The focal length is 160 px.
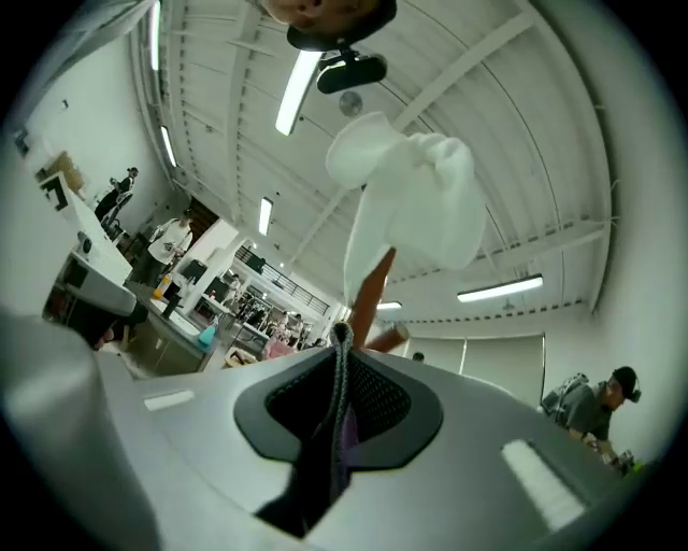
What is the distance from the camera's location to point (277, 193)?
2.521 m

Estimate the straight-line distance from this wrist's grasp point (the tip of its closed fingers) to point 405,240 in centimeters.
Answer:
12.3

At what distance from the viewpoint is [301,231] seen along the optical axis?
315.4cm

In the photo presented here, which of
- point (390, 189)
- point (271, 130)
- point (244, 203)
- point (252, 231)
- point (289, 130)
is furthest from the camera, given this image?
point (252, 231)

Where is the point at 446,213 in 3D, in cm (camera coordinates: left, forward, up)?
(-11.9, 16.8, 6.6)

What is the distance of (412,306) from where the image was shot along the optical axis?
11.966ft

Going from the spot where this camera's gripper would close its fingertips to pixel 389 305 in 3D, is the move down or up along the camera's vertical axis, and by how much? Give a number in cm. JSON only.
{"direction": "down", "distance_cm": 67.0}

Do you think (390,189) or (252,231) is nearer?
(390,189)

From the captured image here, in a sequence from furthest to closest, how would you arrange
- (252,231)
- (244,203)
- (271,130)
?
(252,231) → (244,203) → (271,130)

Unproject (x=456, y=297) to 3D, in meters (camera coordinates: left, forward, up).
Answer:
(-2.079, 2.672, -0.512)

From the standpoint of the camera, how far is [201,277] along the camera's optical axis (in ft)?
10.608

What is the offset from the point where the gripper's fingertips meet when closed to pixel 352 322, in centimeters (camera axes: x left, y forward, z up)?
(-1.6, 8.7, -1.1)

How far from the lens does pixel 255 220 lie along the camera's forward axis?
11.848ft

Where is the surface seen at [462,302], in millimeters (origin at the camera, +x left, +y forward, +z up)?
(-2262, 2696, -630)

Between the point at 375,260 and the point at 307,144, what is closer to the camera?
the point at 375,260

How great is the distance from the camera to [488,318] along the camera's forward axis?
269.7cm

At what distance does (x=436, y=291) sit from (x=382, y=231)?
10.207ft

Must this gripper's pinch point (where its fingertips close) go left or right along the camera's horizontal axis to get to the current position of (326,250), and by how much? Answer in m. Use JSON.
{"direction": "left", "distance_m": 0.375}

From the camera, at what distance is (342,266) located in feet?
11.688

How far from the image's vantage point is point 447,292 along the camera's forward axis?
8.681ft

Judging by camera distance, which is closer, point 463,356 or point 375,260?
point 375,260

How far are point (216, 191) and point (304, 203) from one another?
2830 mm

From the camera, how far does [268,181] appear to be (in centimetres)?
237.2

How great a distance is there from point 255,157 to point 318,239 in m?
1.795

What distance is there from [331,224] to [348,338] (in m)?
2.627

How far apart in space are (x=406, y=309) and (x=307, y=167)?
12.037 feet

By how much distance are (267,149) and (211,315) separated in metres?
3.999
